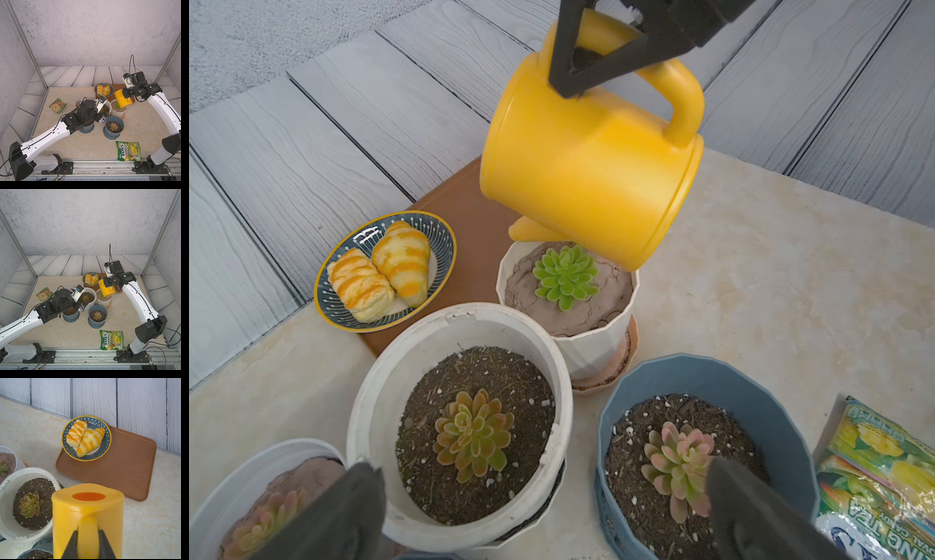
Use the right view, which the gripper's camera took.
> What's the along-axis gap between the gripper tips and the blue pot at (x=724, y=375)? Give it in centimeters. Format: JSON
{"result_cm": 14.4}
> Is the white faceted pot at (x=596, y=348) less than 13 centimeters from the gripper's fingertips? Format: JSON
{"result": false}
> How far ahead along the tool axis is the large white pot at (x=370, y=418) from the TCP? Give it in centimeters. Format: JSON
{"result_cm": 12.7}
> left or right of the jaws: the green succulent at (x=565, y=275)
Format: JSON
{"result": "right"}
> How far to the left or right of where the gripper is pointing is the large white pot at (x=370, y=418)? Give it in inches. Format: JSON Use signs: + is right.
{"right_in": -4.9}
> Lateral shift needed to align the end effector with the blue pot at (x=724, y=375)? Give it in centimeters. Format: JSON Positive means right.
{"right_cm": 14.6}
